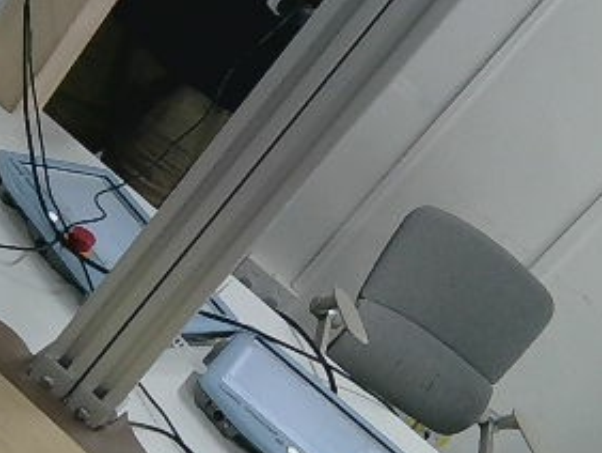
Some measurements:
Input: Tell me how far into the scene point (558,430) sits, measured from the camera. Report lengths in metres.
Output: 2.645 m
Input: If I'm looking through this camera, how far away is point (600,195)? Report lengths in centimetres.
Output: 248.3 cm
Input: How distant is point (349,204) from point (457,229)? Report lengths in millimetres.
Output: 501 mm
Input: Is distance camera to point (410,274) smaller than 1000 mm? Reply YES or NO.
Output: NO
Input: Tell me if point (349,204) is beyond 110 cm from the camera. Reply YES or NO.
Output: YES
